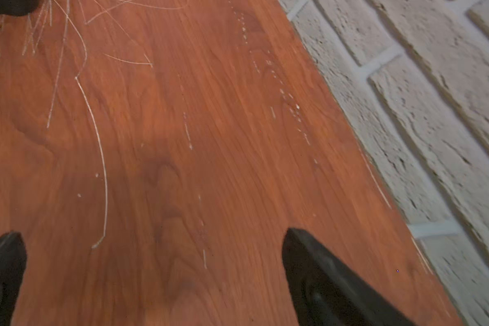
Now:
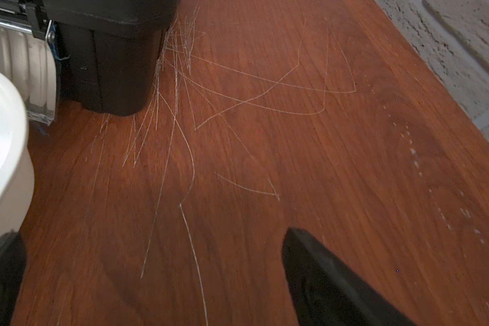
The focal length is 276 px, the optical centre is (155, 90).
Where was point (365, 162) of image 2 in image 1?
[213, 38]
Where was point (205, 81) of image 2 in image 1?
out of view
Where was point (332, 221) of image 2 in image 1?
[189, 76]
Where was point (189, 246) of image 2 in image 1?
[85, 102]
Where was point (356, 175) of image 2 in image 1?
[207, 47]
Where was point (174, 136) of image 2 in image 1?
[67, 30]
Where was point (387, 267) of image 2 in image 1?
[220, 97]
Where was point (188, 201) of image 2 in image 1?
[82, 74]
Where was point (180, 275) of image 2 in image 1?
[79, 121]
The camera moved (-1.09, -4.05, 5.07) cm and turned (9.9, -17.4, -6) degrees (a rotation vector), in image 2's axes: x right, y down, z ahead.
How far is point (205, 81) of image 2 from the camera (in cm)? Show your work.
Same point in image 1: out of view, so can't triangulate
Estimated depth ≈ 23.6 cm
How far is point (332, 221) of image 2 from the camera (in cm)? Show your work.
Same point in image 1: (189, 76)
Lens distortion: small, but non-square pixels can throw off triangulation
Estimated depth ≈ 17.2 cm
